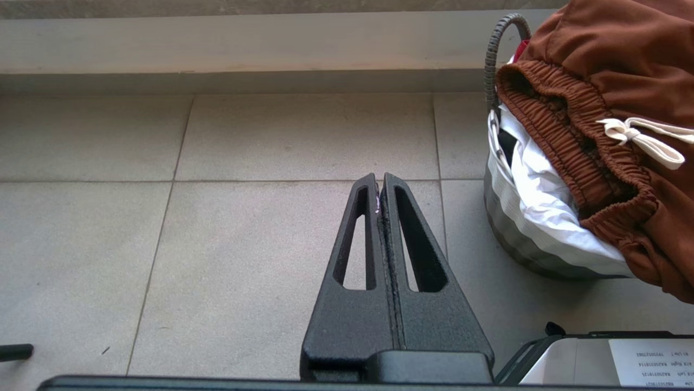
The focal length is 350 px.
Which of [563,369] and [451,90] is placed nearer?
[563,369]

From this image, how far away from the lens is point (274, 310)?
687 millimetres

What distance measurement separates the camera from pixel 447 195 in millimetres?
770

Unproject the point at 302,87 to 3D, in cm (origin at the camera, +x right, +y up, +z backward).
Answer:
(-11.5, 27.3, -85.7)

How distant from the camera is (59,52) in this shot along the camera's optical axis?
30.03 inches

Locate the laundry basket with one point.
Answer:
(520,239)

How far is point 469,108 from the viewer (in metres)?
0.848

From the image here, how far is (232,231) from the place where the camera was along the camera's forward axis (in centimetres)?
75.2

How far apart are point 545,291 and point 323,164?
20.52 inches

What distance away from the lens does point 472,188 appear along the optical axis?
774 mm

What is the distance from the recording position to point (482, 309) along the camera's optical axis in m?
0.668

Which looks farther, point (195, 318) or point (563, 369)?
point (195, 318)

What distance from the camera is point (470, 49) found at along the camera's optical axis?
2.415ft

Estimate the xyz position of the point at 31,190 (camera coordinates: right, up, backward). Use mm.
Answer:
(-738, 23, -806)

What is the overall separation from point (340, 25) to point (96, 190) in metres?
0.655

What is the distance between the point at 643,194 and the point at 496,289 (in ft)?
1.321

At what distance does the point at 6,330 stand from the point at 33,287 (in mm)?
87

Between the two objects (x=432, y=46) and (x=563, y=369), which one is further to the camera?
(x=432, y=46)
